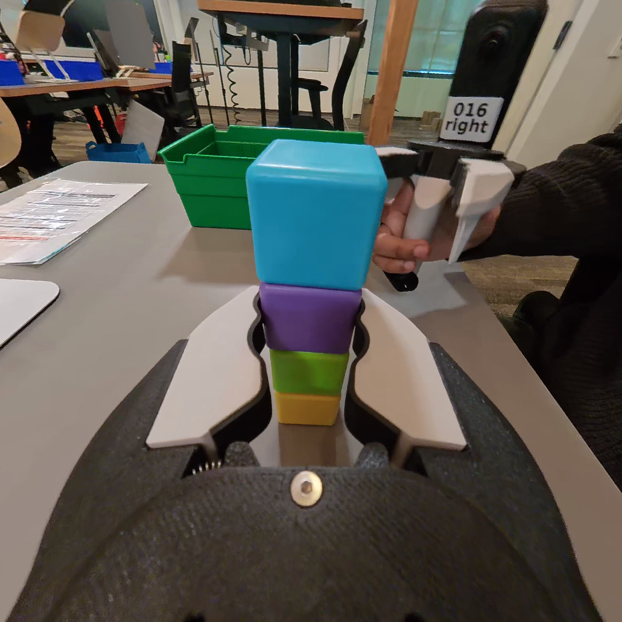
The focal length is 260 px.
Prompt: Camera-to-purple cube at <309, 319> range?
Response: approximately 0.112 meters

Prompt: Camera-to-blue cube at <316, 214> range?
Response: approximately 0.082 meters

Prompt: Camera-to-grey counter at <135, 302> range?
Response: approximately 0.275 meters

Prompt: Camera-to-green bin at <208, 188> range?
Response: approximately 0.353 meters

